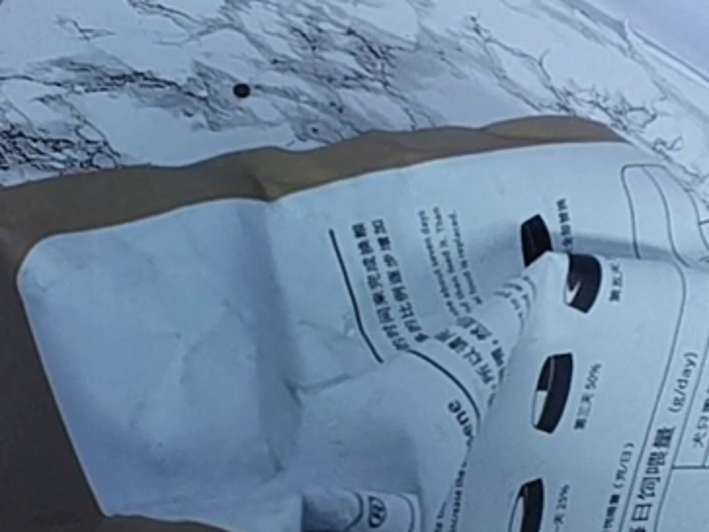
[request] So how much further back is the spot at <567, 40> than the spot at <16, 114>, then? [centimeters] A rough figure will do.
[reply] About 14 centimeters
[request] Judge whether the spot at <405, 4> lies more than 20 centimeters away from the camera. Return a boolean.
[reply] True
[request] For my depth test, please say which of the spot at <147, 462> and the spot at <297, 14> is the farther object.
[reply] The spot at <297, 14>
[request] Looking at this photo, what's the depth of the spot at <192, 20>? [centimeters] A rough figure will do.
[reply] About 36 centimeters
